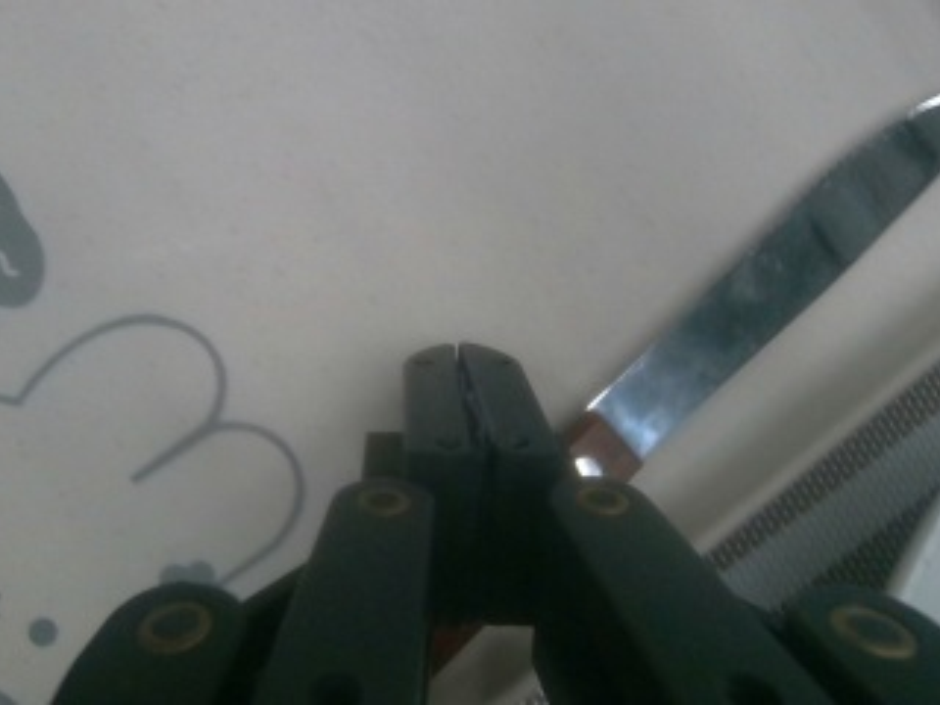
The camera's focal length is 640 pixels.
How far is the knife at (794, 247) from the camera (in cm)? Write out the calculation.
Actual size ≈ 1.6 cm
Endpoints: (773, 225), (831, 284)
Size in pixels = √((831 - 773)² + (284 - 225)²) = 83 px
Distance = focal length · actual size / size in pixels = 640 · 1.6 / 83 = 12.3 cm
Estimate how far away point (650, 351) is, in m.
0.119
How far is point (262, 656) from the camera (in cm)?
6.0
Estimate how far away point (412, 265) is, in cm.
11.5
